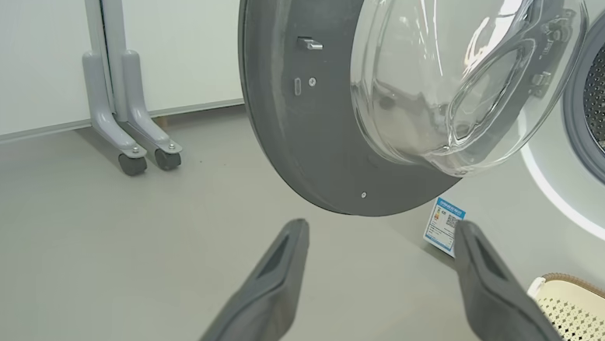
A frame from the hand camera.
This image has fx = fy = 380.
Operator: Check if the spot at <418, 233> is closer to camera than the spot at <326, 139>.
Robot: nope
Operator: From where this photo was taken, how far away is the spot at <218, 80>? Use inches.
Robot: 43.8 inches
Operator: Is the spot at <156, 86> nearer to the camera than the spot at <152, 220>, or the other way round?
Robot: the spot at <152, 220>
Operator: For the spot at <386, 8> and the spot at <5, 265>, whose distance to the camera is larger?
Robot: the spot at <5, 265>
